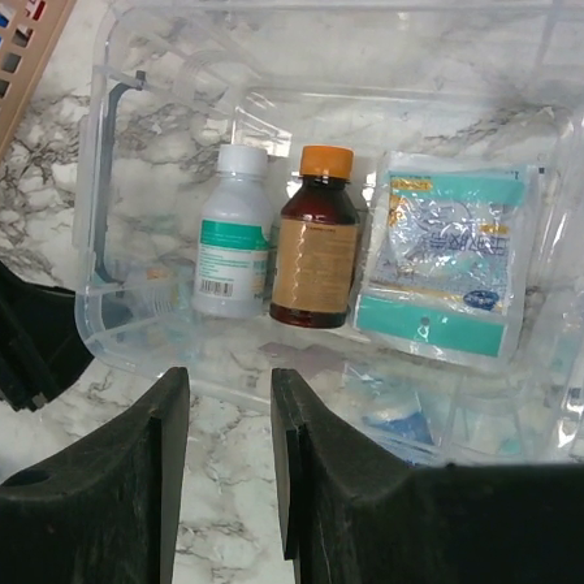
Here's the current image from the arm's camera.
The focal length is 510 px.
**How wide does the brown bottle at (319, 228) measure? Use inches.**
1.7 in

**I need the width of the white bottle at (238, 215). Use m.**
0.041 m

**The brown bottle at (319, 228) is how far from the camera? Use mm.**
274 mm

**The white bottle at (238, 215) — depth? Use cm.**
29.1 cm

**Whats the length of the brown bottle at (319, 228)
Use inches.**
3.8 in

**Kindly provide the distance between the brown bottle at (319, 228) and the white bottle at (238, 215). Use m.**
0.048 m

